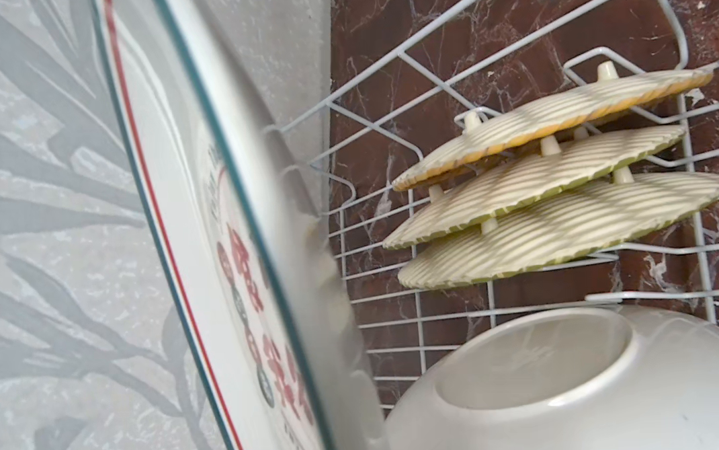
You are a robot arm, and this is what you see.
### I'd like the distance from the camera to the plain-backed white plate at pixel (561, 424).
18.1 cm

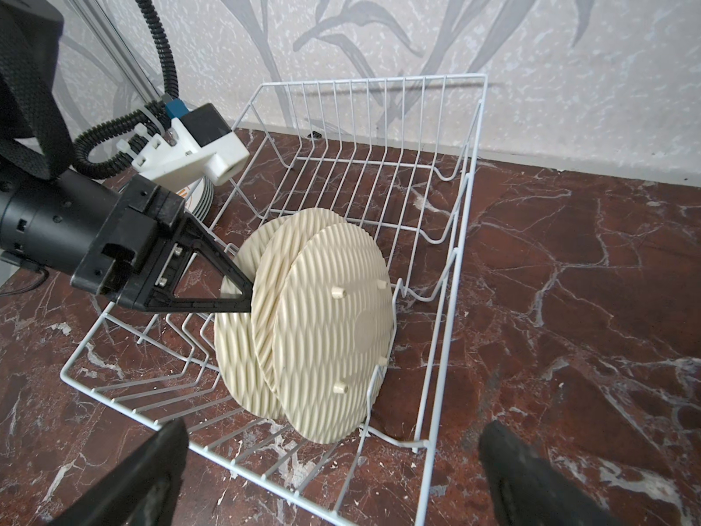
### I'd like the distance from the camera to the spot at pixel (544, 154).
46.8 cm

